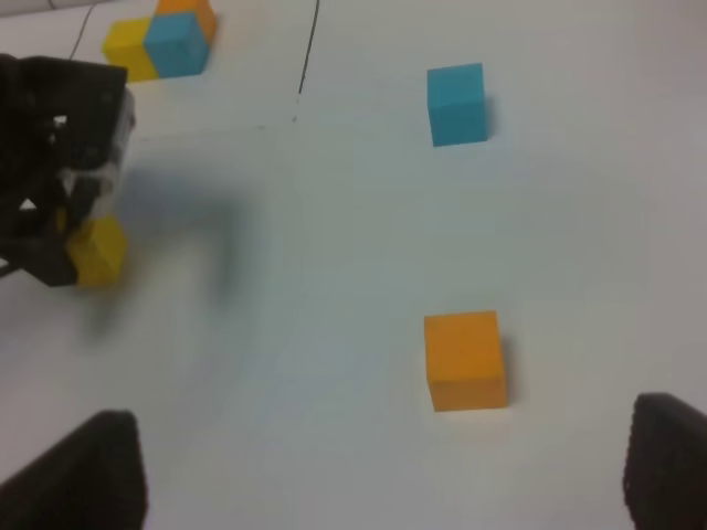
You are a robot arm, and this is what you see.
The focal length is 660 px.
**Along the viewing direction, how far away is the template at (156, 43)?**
601 mm.

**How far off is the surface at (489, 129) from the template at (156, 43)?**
312 mm.

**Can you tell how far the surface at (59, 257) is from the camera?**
377 mm.

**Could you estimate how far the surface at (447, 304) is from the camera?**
415 mm.

